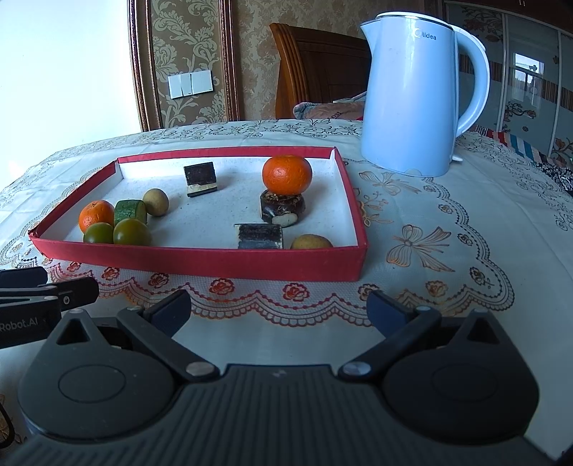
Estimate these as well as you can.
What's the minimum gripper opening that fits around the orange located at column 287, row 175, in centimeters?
4.3
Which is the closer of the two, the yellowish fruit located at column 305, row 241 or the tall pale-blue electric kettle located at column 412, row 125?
yellowish fruit
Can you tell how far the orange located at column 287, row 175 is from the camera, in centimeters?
22.0
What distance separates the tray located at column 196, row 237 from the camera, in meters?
0.234
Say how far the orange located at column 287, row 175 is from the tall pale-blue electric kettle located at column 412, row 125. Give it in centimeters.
21.8
